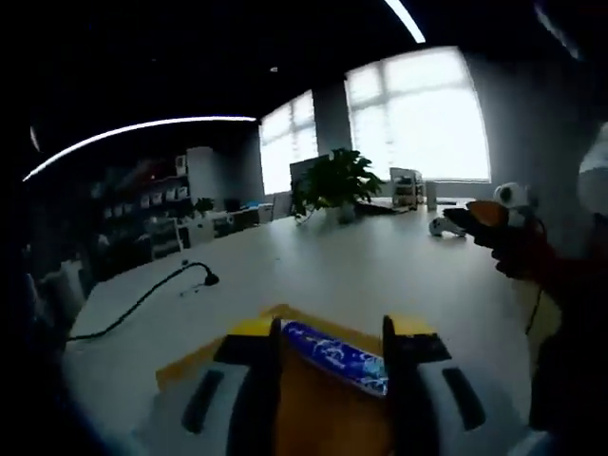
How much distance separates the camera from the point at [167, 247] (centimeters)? about 217.9cm
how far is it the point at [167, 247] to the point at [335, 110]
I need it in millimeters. about 3230mm
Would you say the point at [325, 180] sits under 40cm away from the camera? no
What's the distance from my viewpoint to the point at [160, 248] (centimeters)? about 213.4cm
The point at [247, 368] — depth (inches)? about 2.4in
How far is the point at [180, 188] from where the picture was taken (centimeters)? about 364.8cm
